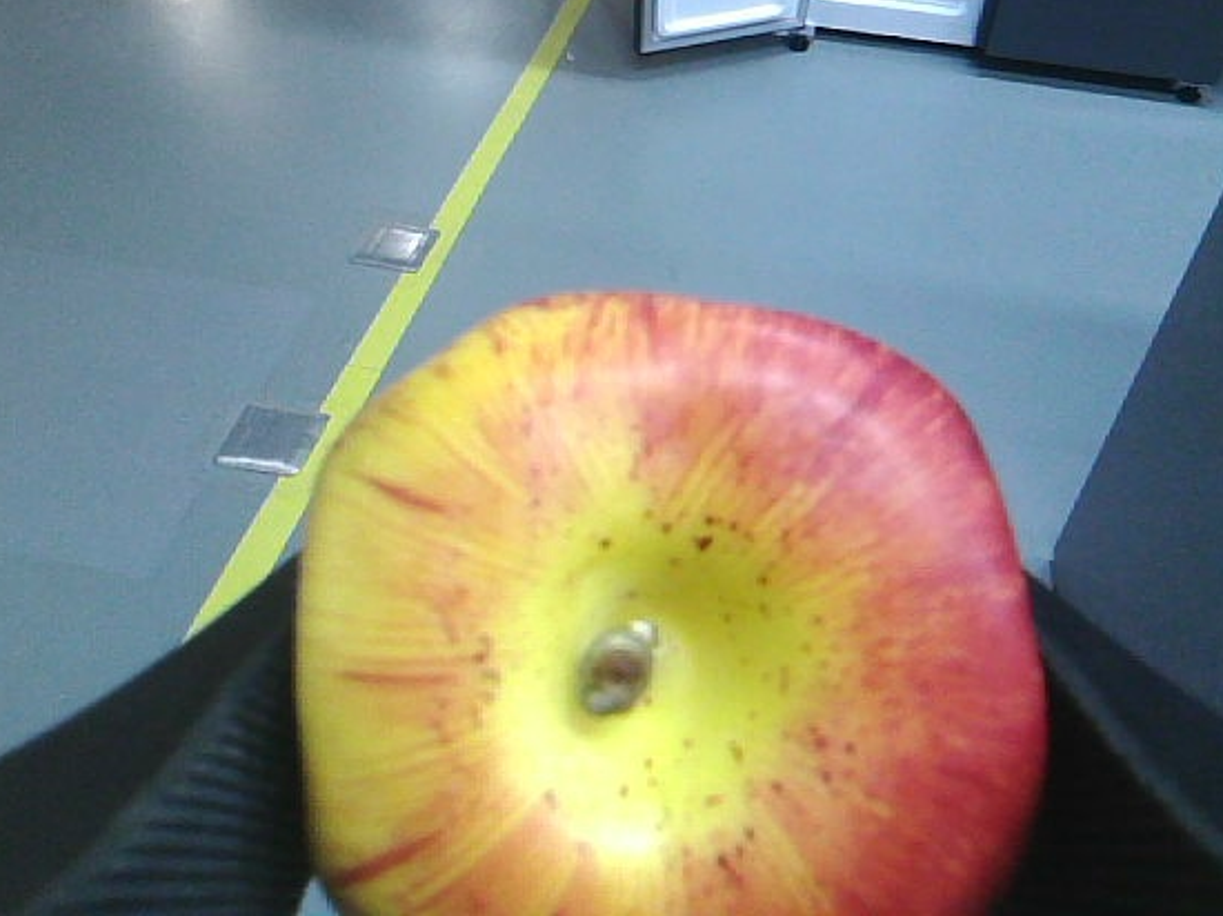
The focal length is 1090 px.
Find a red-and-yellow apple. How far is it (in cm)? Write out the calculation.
Location: (665, 605)
Edges: (299, 604), (1028, 604)
Span in the image = 1028 - 299 = 729 px
Physical span ≈ 6.1 cm
Depth = focal length × physical span / span in the image = 1090 × 6.1 / 729 = 9.1 cm
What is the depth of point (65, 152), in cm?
200.4
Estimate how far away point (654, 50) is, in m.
2.265
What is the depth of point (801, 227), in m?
1.912
